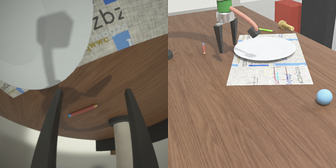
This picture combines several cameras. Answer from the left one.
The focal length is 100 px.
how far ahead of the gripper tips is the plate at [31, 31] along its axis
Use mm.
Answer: around 36 millimetres
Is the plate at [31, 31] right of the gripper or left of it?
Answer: left
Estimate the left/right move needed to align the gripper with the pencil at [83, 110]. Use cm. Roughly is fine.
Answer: 3 centimetres left
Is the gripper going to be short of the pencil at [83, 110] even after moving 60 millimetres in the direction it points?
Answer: no
